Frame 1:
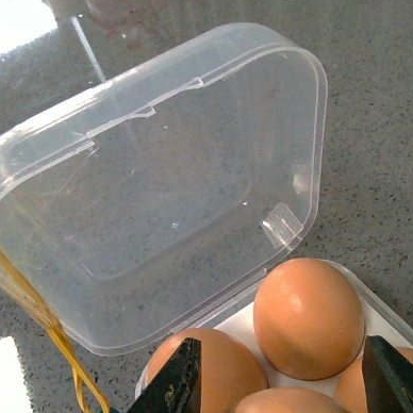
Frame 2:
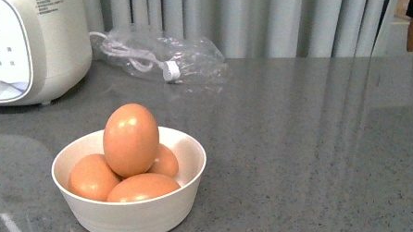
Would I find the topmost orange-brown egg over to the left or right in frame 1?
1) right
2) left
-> 1
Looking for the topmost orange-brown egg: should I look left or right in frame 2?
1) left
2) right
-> 1
